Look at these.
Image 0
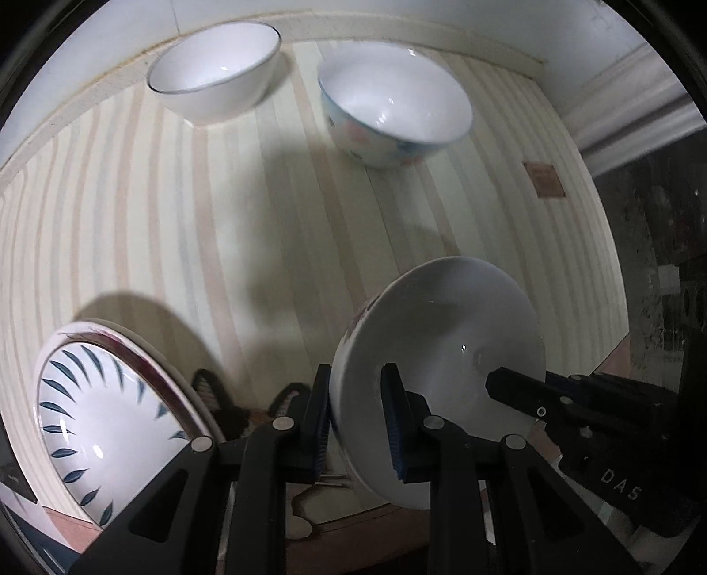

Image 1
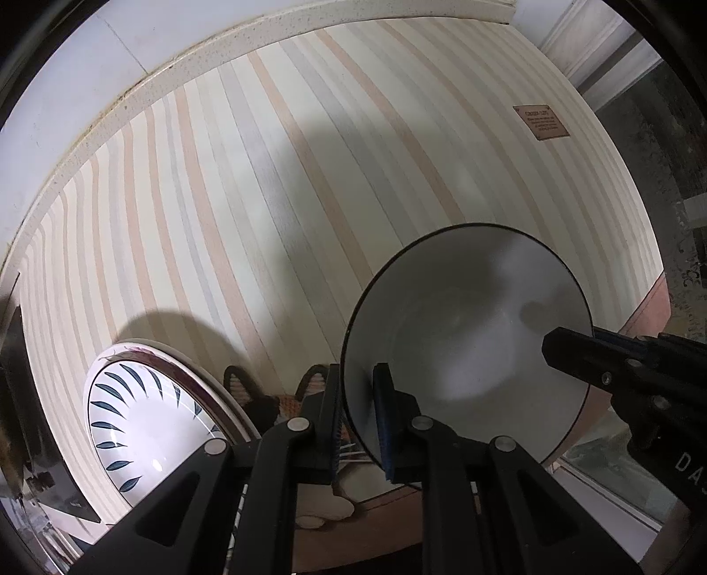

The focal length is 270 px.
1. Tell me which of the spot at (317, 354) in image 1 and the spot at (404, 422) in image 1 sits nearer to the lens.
the spot at (404, 422) in image 1
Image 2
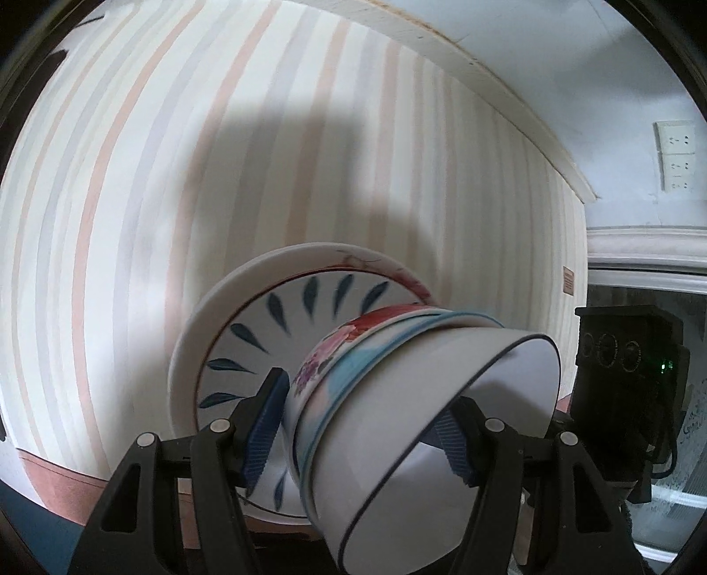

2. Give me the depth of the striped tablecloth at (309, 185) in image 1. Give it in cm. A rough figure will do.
20cm
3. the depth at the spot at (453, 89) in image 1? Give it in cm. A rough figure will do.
21cm
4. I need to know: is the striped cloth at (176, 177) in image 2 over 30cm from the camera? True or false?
false
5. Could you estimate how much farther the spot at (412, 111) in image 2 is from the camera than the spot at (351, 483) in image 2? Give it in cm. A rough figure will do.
17cm
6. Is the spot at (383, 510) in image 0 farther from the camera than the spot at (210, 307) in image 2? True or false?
true
